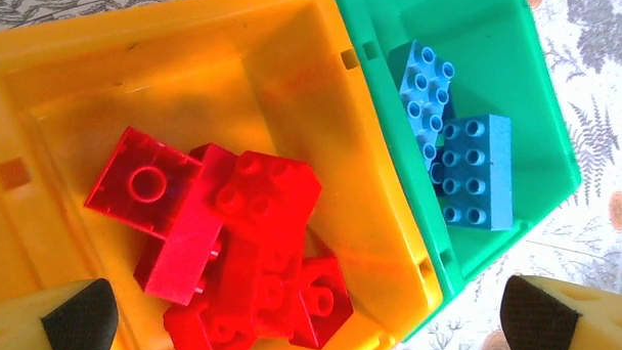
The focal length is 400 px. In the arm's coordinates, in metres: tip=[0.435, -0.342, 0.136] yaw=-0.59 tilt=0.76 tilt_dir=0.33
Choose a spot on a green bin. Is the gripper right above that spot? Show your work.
Green bin: at (501, 8)
Spot straight below the gripper: (210, 258)
Gap right in the picture ≈ 0.144 m
Gap up in the picture ≈ 0.123 m
Picture right, in the arm's axes = (cos(yaw), sin(yaw)) = (cos(-0.59), sin(-0.59)) = (0.831, -0.556)
Picture up, in the arm's axes = (-sin(yaw), cos(yaw)) = (0.556, 0.831)
Move = gap right × picture right + gap up × picture up = 0.144 × (0.831, -0.556) + 0.123 × (0.556, 0.831) = (0.188, 0.022) m
Goal = tip + move = (0.435, -0.342) + (0.188, 0.022) = (0.623, -0.320) m
Distance to move = √(0.188² + 0.022²) = 0.189 m
Lined up (within 0.02 m)? 0.189 ≥ 0.02, so no
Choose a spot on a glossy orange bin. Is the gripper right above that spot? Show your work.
Glossy orange bin: at (276, 38)
Spot straight below the gripper: (210, 258)
Gap right in the picture ≈ 0.024 m
Gap up in the picture ≈ 0.093 m
Picture right, in the arm's axes = (cos(yaw), sin(yaw)) = (cos(-0.59), sin(-0.59)) = (0.831, -0.556)
Picture up, in the arm's axes = (-sin(yaw), cos(yaw)) = (0.556, 0.831)
Move = gap right × picture right + gap up × picture up = 0.024 × (0.831, -0.556) + 0.093 × (0.556, 0.831) = (0.072, 0.064) m
Goal = tip + move = (0.435, -0.342) + (0.072, 0.064) = (0.507, -0.278) m
Distance to move = √(0.072² + 0.064²) = 0.096 m
Lined up (within 0.02 m)? 0.096 ≥ 0.02, so no
